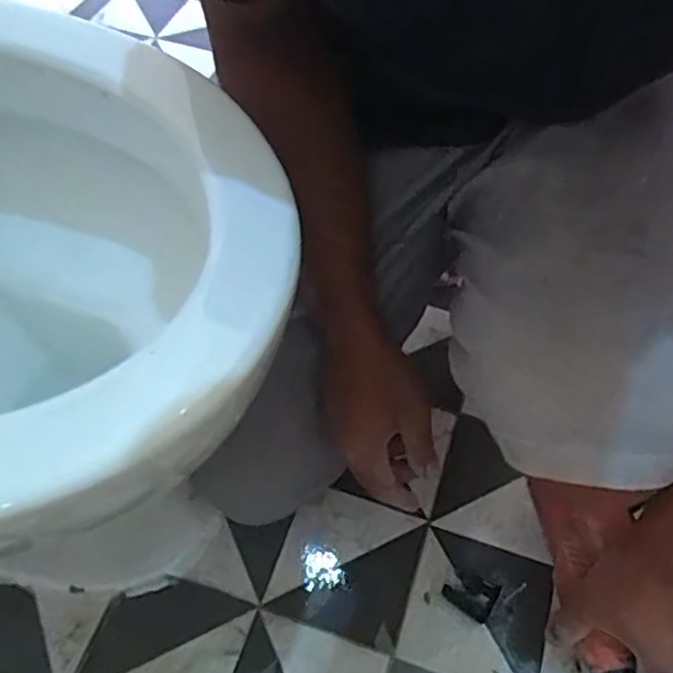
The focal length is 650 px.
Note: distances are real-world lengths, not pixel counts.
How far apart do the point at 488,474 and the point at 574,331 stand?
1.207 feet

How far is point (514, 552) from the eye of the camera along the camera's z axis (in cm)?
61.8

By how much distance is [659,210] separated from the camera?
344mm

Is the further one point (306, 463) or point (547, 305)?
point (306, 463)

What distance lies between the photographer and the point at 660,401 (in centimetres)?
30.2

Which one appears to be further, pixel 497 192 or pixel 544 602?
pixel 544 602

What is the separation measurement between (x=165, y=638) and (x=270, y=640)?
0.093 metres

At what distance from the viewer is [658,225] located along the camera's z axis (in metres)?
0.339

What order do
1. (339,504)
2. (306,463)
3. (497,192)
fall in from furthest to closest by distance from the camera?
1. (339,504)
2. (306,463)
3. (497,192)

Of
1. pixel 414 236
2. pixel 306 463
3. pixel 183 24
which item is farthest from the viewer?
pixel 183 24

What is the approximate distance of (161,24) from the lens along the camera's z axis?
1125 millimetres

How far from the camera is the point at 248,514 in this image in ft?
1.867

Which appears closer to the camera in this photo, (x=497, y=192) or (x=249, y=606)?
(x=497, y=192)

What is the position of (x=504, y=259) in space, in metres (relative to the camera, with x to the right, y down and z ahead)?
(0.099, -0.045, 0.382)

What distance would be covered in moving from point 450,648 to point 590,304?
0.387 meters

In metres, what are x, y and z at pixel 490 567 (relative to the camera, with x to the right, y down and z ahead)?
(0.145, 0.217, 0.609)

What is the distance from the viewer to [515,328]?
1.118ft

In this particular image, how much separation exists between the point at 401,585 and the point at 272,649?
0.129 metres

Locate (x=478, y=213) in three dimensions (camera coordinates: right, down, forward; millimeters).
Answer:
(96, -83, 438)

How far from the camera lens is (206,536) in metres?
0.624

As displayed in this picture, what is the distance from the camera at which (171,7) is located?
1130 millimetres

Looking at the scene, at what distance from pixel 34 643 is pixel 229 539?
203 millimetres

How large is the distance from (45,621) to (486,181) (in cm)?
52.9
